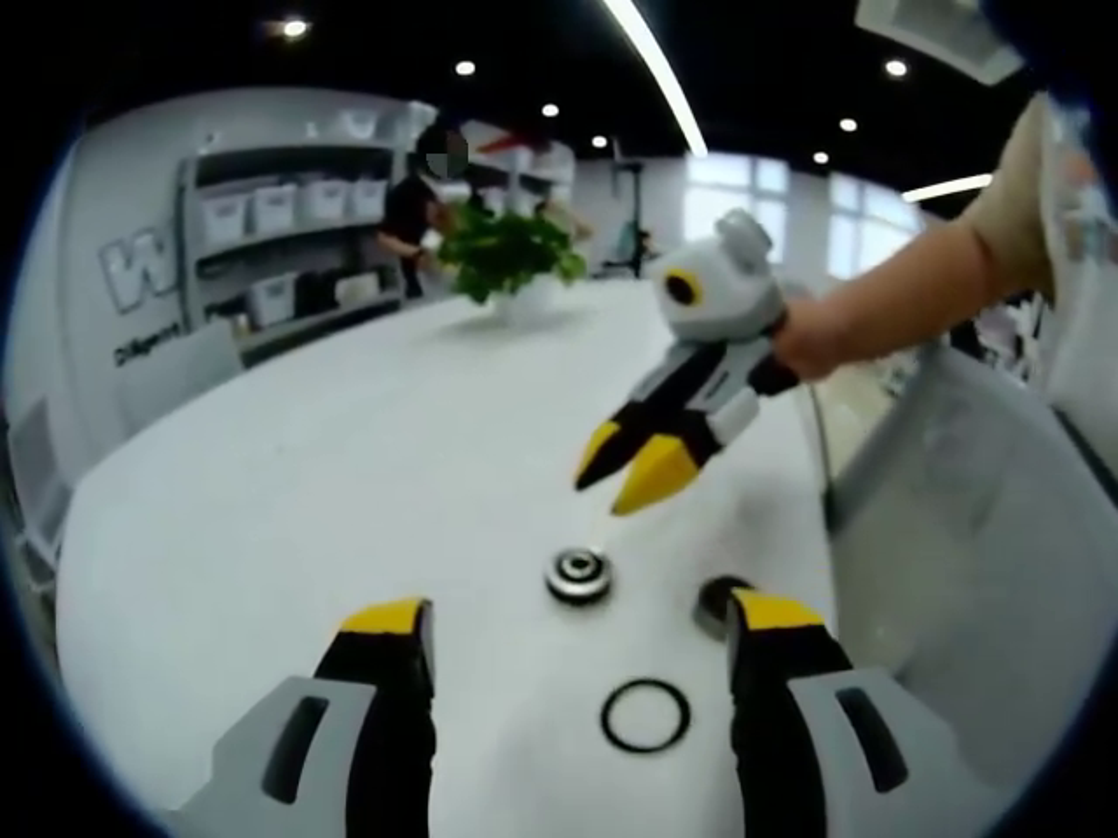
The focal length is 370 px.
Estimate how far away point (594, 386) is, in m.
0.522
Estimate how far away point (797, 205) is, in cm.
349.3
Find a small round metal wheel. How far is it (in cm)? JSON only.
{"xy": [580, 575], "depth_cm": 21.0}
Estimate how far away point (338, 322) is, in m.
2.180
